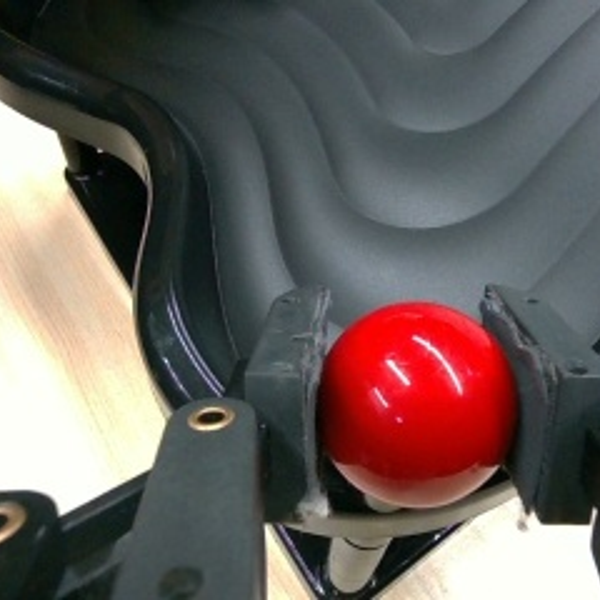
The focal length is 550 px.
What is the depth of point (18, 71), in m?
0.175
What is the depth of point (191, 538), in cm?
4.9
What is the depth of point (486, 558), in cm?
20.5
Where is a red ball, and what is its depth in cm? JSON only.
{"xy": [418, 386], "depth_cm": 8.1}
